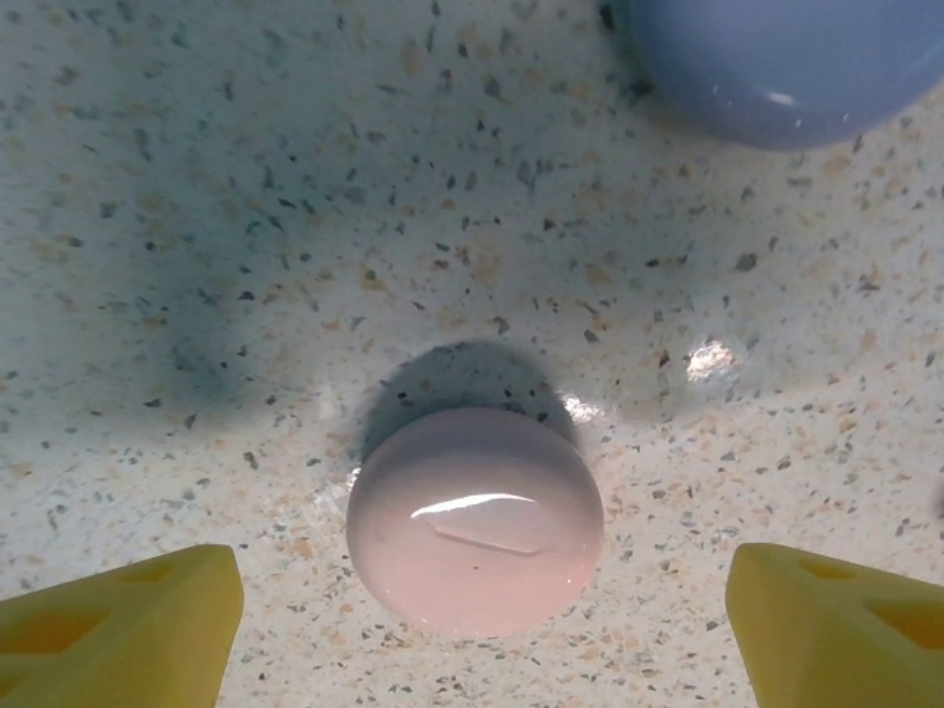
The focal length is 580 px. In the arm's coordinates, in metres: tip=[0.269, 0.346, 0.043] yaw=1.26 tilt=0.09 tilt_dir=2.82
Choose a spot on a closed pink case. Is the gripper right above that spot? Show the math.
Closed pink case: at (475, 519)
Where the gripper would land: (482, 529)
Offset right in the picture ≈ -0.002 m
Offset up in the picture ≈ 0.003 m
Picture right, in the arm's axes = (cos(yaw), sin(yaw)) = (cos(1.26), sin(1.26)) = (0.306, 0.952)
Picture up, in the arm's axes = (-sin(yaw), cos(yaw)) = (-0.952, 0.306)
Move = offset right · picture right + offset up · picture up = -0.002 · (0.306, 0.952) + 0.003 · (-0.952, 0.306) = (-0.003, -0.001) m
Target = tip + move = (0.269, 0.346) + (-0.003, -0.001) = (0.266, 0.345) m
Distance to move = √((-0.003)² + (-0.001)²) = 0.003 m
Lined up (within 0.02 m)? 0.003 < 0.02, so yes
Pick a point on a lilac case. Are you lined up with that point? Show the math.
Lilac case: at (782, 59)
Where the gripper would land: (482, 529)
Offset right in the picture ≈ 0.039 m
Offset up in the picture ≈ 0.075 m
Picture right, in the arm's axes = (cos(yaw), sin(yaw)) = (cos(1.26), sin(1.26)) = (0.306, 0.952)
Picture up, in the arm's axes = (-sin(yaw), cos(yaw)) = (-0.952, 0.306)
Move = offset right · picture right + offset up · picture up = 0.039 · (0.306, 0.952) + 0.075 · (-0.952, 0.306) = (-0.059, 0.060) m
Target = tip + move = (0.269, 0.346) + (-0.059, 0.060) = (0.210, 0.406) m
Distance to move = √((-0.059)² + 0.060²) = 0.084 m
Lined up (within 0.02 m)? 0.084 ≥ 0.02, so no
